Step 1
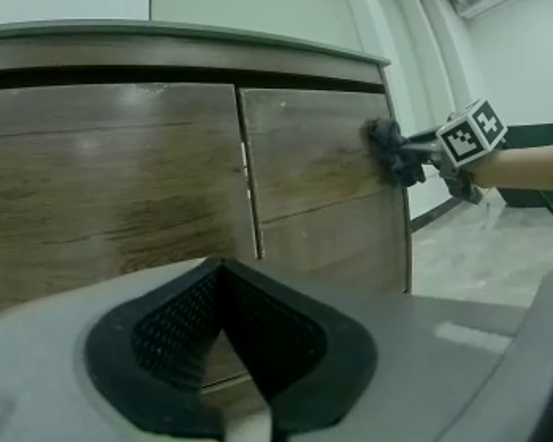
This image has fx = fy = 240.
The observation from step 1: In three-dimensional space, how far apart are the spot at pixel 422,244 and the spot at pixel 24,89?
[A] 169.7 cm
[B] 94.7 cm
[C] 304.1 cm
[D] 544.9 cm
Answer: [A] 169.7 cm
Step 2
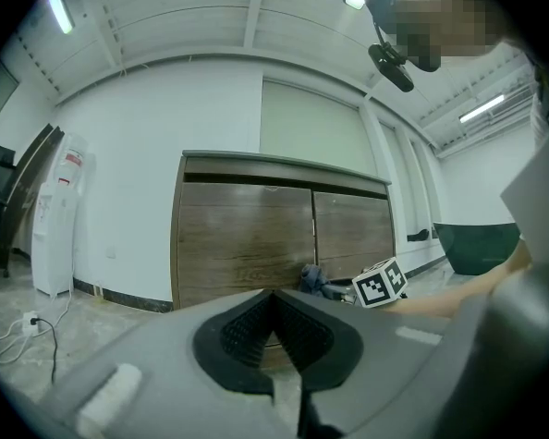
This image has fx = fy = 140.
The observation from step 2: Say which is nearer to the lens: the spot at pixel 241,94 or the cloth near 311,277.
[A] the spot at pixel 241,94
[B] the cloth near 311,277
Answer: [B] the cloth near 311,277
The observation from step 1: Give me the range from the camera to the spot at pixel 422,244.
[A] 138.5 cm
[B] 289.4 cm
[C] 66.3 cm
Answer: [A] 138.5 cm
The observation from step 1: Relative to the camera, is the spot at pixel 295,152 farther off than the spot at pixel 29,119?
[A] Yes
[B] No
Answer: [A] Yes
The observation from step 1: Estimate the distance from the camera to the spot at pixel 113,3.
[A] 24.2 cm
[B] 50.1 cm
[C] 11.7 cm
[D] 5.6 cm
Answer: [B] 50.1 cm
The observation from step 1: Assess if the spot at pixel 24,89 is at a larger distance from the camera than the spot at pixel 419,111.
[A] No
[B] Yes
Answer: [A] No
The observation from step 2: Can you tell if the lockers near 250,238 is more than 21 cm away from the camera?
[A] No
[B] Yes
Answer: [B] Yes
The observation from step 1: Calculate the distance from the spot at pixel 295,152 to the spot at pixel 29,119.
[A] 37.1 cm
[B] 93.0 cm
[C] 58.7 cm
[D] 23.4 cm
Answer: [A] 37.1 cm
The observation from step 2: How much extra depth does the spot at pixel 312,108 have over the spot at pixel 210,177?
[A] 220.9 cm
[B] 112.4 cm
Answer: [B] 112.4 cm
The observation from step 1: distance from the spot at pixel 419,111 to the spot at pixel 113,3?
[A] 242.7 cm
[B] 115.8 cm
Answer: [A] 242.7 cm
